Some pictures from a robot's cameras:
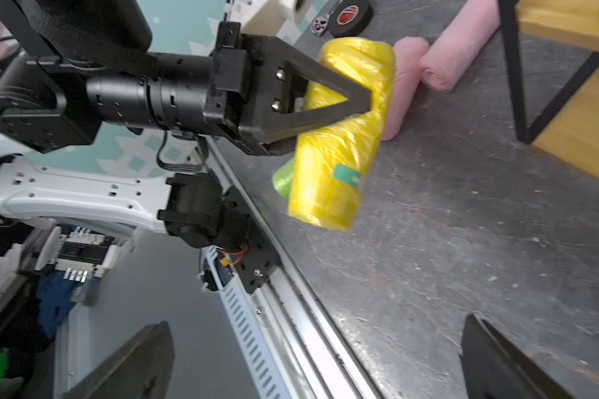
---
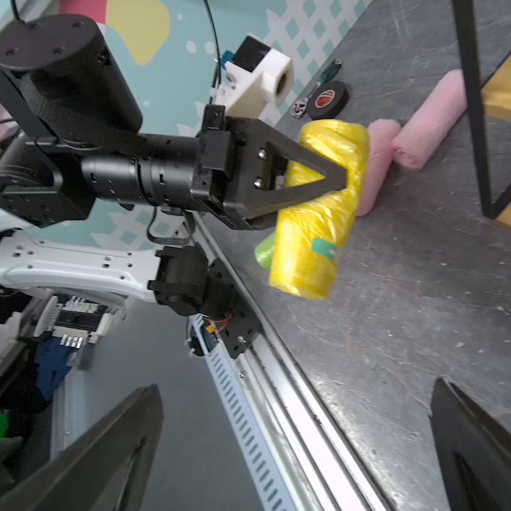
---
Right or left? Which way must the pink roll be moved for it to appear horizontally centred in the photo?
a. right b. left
b
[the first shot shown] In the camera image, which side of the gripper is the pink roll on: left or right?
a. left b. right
b
